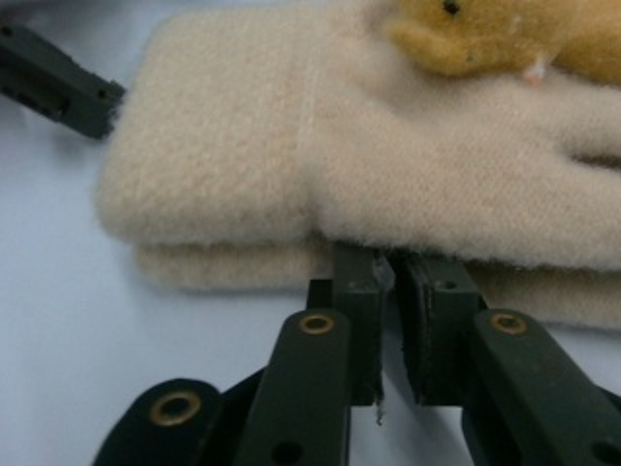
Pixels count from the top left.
Between the point at (307,340) and the point at (98,391), the lens is nearest to the point at (307,340).
The stacked cream gloves near (404,166) lie at roughly 78 millimetres from the camera.
Relative to the camera, the point at (511,340) sits at a depth of 60 millimetres.
The distance from the camera to the point at (98,331) comes out to 120 millimetres.
In this image, the depth of the point at (208,253) is roughly 99 millimetres.
The point at (554,175) sits 74 millimetres from the camera.
The distance from the camera to the point at (583,292) comes out to 85 millimetres.
Going straight from the stacked cream gloves near (404,166) to the point at (98,391) covers 94 millimetres.
